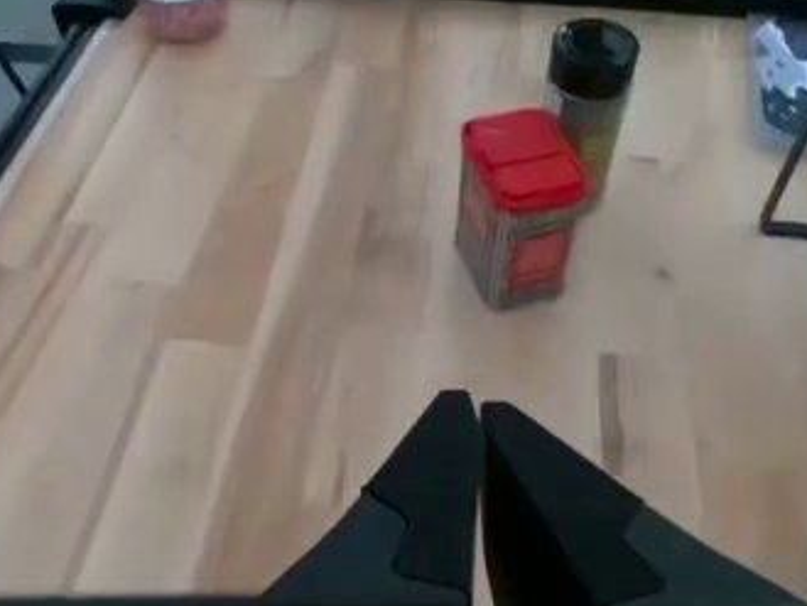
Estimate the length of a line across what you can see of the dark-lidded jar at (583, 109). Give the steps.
Actual span ≈ 4.0 cm
Edges: (547, 100), (620, 118)
Span in the image = sqrt((620 - 547)^2 + (118 - 100)^2) = 75 px
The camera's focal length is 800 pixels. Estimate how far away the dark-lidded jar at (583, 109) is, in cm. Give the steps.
Distance from the camera = focal length * actual span / span in the image = 800 * 4.0 / 75 = 42.7 cm
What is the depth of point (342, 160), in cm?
50.2
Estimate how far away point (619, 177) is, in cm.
49.2
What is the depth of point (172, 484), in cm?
36.2
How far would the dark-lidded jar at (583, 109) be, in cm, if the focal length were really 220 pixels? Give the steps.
Distance from the camera = focal length * actual span / span in the image = 220 * 4.0 / 75 = 11.7 cm
